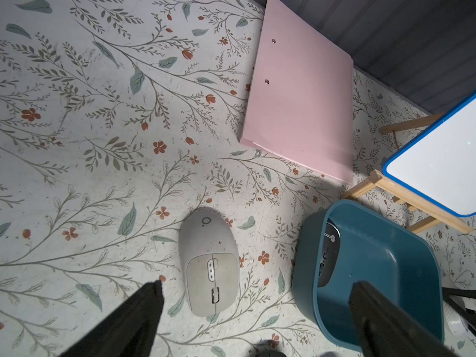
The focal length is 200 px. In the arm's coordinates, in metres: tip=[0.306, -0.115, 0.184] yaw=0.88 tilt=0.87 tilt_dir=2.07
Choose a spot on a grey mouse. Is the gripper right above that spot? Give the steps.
Grey mouse: pixel (209, 262)
Spot straight below the gripper: (203, 268)
Offset right in the picture: about 0.006 m
Offset up in the picture: about 0.005 m
Picture right, in the arm's axes = (cos(yaw), sin(yaw)) = (cos(0.88), sin(0.88)) = (0.637, 0.771)
Picture up, in the arm's axes = (-sin(yaw), cos(yaw)) = (-0.771, 0.637)
Move = offset right * picture right + offset up * picture up = 0.006 * (0.637, 0.771) + 0.005 * (-0.771, 0.637) = (0.000, 0.008) m
Goal = tip + move = (0.306, -0.115) + (0.000, 0.008) = (0.306, -0.107) m
Distance to move = sqrt(0.000^2 + 0.008^2) = 0.008 m
Lined up (within 0.02 m)? 0.008 < 0.02, so yes
